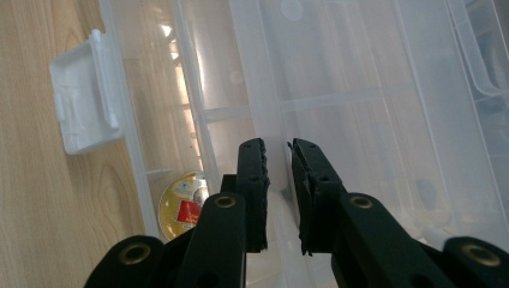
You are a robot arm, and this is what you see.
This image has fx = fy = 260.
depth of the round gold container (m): 0.223
